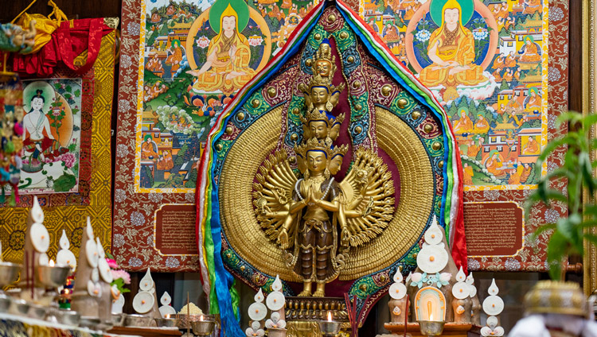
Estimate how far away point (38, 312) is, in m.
4.43
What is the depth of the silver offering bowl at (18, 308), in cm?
432.8
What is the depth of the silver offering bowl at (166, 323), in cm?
650.4
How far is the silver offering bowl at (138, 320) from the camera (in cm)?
589.5
